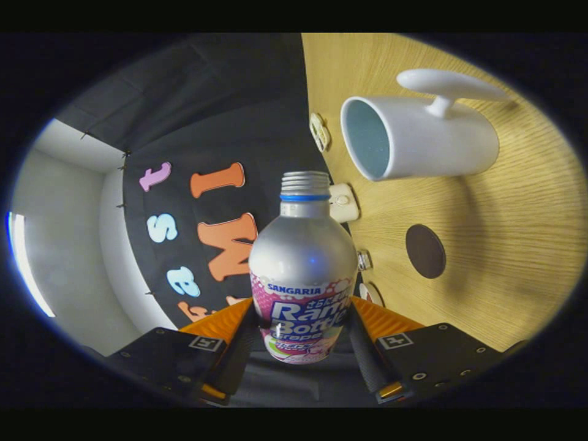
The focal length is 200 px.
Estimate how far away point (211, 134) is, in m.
0.842
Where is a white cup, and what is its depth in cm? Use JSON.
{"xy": [413, 136], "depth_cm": 9.6}
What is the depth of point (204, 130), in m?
0.834
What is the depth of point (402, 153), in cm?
10.3
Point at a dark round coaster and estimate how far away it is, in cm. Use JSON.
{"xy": [424, 245], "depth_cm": 24.9}
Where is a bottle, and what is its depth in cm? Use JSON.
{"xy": [302, 258], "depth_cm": 9.4}
